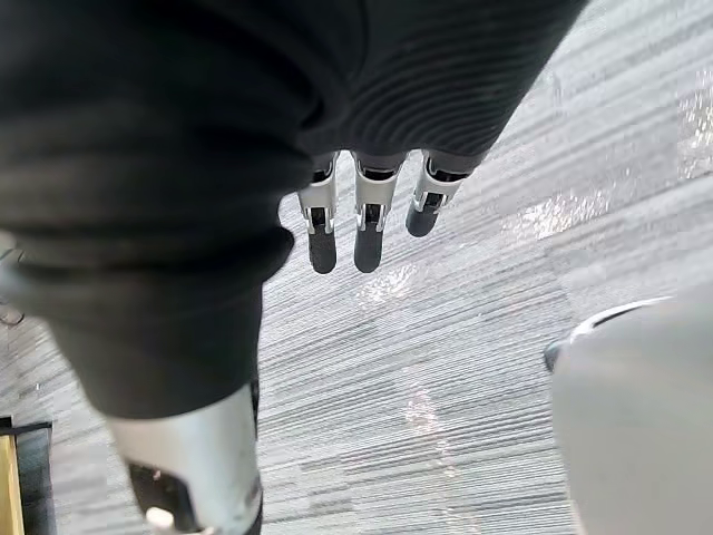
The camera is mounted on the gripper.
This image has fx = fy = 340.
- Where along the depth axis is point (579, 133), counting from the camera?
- 51.9 cm
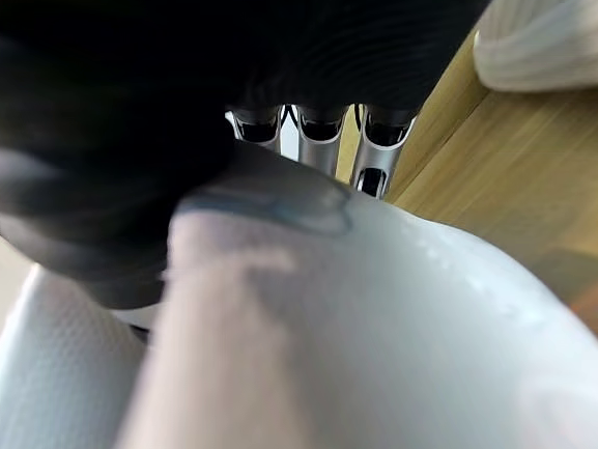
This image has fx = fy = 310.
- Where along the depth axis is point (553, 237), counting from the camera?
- 11.5 cm
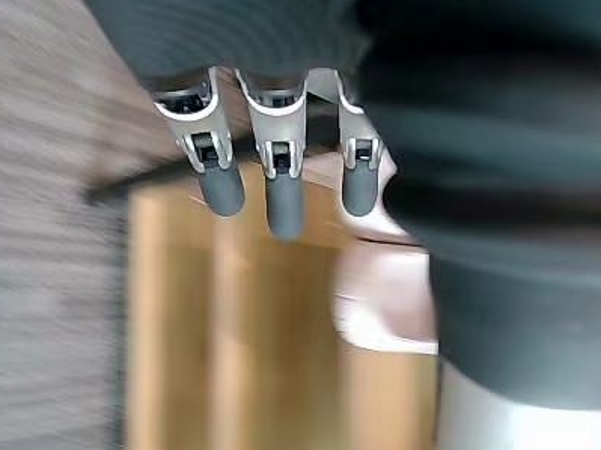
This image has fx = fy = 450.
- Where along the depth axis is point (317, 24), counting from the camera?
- 5.5 cm
